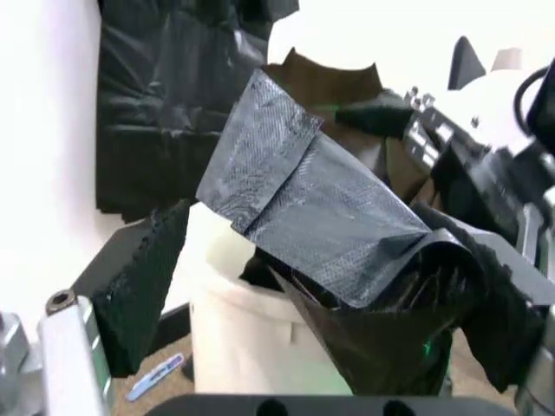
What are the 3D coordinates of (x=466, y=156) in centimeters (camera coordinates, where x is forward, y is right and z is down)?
(19.4, 13.2, -2.9)

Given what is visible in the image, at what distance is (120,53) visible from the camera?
38.2 centimetres

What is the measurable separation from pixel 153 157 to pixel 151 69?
0.097 meters

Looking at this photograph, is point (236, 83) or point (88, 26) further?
point (236, 83)

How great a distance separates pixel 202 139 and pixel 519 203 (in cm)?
42.2

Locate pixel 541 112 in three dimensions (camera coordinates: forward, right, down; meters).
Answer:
(0.173, 0.163, -0.046)

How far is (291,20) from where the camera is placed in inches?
26.74

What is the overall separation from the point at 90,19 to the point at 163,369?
0.431 meters

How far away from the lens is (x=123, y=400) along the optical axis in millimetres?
440

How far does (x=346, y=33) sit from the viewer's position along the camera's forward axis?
0.872 meters

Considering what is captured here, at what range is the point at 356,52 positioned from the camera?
93.0 centimetres

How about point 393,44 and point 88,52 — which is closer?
point 88,52

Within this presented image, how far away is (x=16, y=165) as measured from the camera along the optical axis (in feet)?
1.141

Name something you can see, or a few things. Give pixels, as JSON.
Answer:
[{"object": "bag", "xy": [312, 209]}, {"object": "bin", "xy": [251, 329]}]

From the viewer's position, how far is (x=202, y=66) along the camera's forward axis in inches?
18.05

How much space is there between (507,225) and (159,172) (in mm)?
431

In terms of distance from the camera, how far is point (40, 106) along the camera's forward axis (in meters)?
0.358

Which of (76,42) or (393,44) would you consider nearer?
(76,42)
